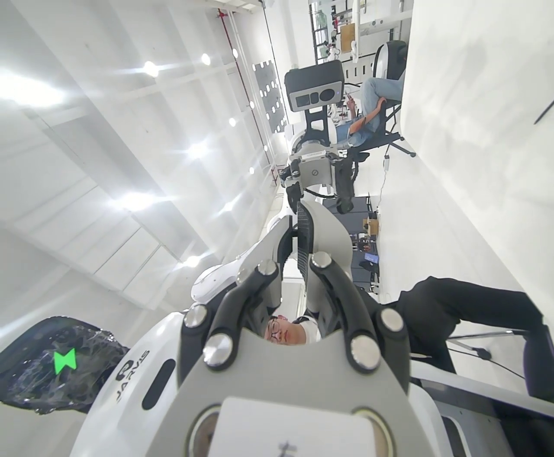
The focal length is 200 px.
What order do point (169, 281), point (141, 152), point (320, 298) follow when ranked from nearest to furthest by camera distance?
point (320, 298), point (141, 152), point (169, 281)

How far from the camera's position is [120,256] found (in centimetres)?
307.7

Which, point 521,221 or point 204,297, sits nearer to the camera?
point 521,221

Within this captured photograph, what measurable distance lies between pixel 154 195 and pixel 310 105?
4.136 m

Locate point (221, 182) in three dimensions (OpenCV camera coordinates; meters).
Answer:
(-1.745, -0.741, 4.658)

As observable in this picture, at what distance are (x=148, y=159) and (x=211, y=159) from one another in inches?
52.60

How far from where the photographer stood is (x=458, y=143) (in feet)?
0.751

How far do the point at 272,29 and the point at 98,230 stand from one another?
19.702ft

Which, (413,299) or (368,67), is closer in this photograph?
(413,299)

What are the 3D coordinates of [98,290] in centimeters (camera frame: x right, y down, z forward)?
(-287.4, 113.2, 285.4)

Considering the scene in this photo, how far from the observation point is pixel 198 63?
413.7cm

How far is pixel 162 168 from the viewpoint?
11.397ft

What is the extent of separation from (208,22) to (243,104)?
1.748 meters

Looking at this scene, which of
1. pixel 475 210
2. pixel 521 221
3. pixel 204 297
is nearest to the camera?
pixel 521 221

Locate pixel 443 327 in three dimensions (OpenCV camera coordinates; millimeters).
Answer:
(515, 392, 662)

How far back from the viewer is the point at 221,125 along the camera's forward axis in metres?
4.700

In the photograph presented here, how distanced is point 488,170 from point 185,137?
4.625m

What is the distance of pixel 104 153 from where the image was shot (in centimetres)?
289.8

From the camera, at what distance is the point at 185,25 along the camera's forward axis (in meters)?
3.868

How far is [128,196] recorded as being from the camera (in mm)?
3170

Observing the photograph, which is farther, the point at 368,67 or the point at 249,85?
the point at 249,85

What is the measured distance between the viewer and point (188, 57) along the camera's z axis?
154.78 inches

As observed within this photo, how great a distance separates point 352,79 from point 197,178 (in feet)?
11.321
